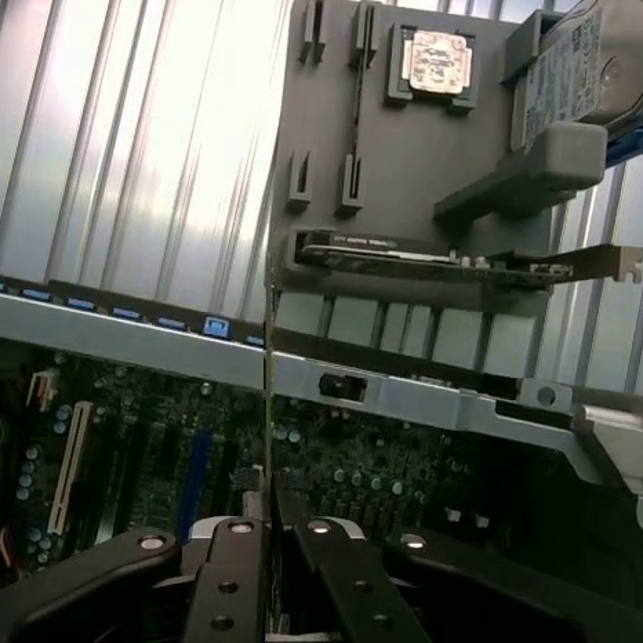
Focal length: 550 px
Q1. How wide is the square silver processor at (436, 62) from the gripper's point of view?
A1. 5 cm.

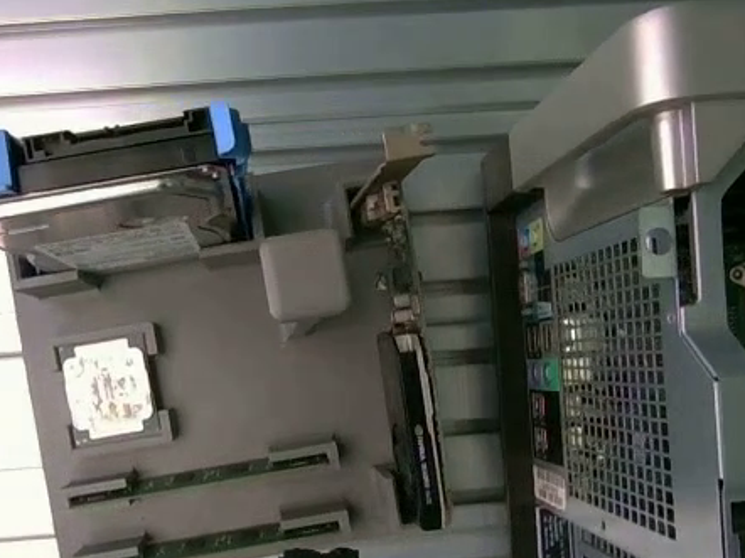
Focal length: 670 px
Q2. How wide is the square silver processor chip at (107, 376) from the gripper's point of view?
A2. 4 cm.

